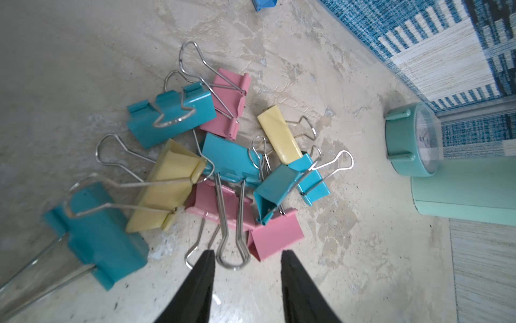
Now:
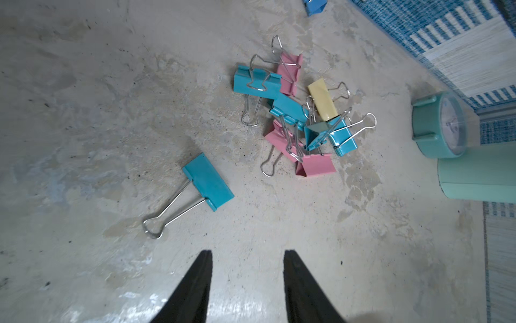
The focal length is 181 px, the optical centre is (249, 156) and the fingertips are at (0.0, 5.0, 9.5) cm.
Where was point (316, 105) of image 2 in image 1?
[272, 142]
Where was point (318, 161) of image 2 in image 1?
[278, 226]
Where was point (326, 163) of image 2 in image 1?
[290, 227]
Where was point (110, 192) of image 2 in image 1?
out of view
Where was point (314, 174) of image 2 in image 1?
[273, 254]
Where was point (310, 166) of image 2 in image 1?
[265, 242]
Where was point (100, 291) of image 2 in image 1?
out of view
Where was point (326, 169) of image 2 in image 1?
[290, 239]
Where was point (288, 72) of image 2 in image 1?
[225, 102]
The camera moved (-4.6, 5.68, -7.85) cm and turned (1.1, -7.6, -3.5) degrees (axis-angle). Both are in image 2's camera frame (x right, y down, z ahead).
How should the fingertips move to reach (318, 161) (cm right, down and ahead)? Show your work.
Same point in image 1: (278, 226)
Lens distortion: small
With the camera's turn undone = (278, 226) rotated by (-1.1, 7.6, 3.5) degrees = (299, 235)
Parallax in y = 235 − 161 = 74 px
Pixels from centre = 235 − 156 = 79 px
Depth = (focal length × move down − pixels from centre × move ahead) ÷ parallax = (181 × 5.68 − 79 × (-7.85)) ÷ 74 = (1028.08 − (-620.15)) ÷ 74 = 1648.23 ÷ 74 = 22.3 cm
Right of the camera = (x − centre x) × depth ÷ focal length = (318 − 249) × 22.3 ÷ 181 = 8.5 cm
Down from the camera = (y − centre y) × depth ÷ focal length = (161 − 156) × 22.3 ÷ 181 = 0.6 cm
Offset = (right, down, depth) − fingertips = (8.5, 0.6, 22.3) − (0.0, 5.0, 9.5) = (8.5, -4.4, 12.8) cm
Would closing now pinch that exact spot? no
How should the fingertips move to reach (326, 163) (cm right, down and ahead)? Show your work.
Same point in image 1: (290, 227)
Lens distortion: small
With the camera's turn undone = (290, 227) rotated by (-1.1, 7.6, 3.5) degrees = (312, 237)
Parallax in y = 237 − 163 = 74 px
Pixels from centre = 237 − 156 = 81 px
Depth = (focal length × move down − pixels from centre × move ahead) ÷ parallax = (181 × 5.68 − 81 × (-7.85)) ÷ 74 = (1028.08 − (-635.85)) ÷ 74 = 1663.93 ÷ 74 = 22.5 cm
Right of the camera = (x − centre x) × depth ÷ focal length = (326 − 249) × 22.5 ÷ 181 = 9.6 cm
Down from the camera = (y − centre y) × depth ÷ focal length = (163 − 156) × 22.5 ÷ 181 = 0.9 cm
Offset = (right, down, depth) − fingertips = (9.6, 0.9, 22.5) − (0.0, 5.0, 9.5) = (9.6, -4.1, 13.0) cm
Would closing now pinch that exact spot? no
